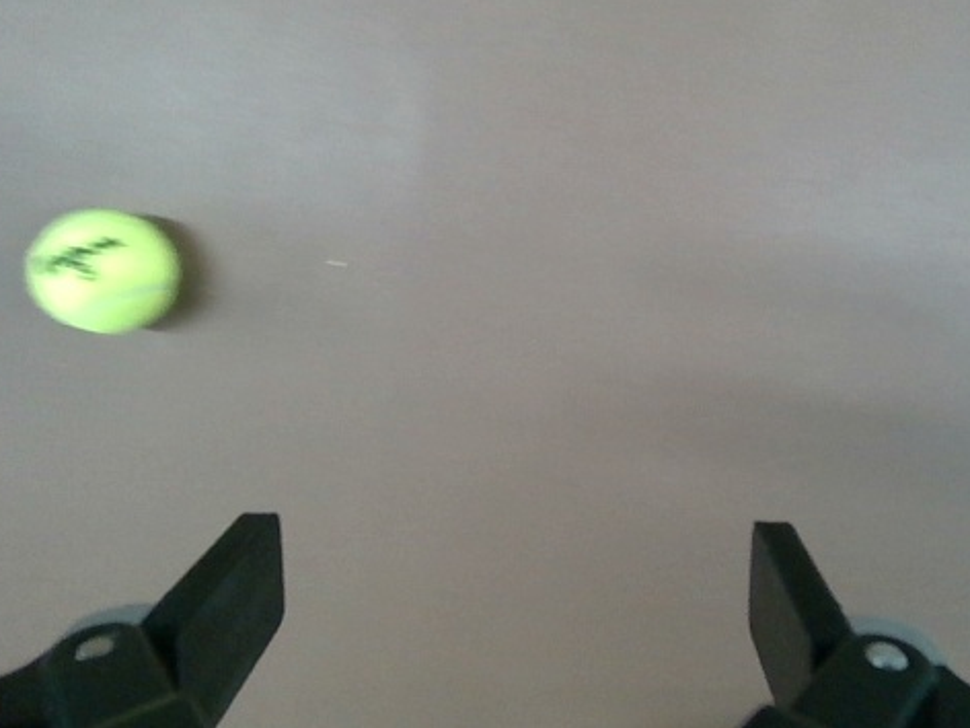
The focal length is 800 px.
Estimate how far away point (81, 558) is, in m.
0.494
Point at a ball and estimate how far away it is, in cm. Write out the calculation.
Location: (101, 266)
Edge pixels: (102, 210), (102, 332)
Apparent size = 332 - 210 = 122 px
Actual size ~ 6.6 cm
Distance = focal length * actual size / apparent size = 800 * 6.6 / 122 = 43.3 cm
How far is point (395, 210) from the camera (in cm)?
47.8
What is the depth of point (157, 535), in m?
0.494
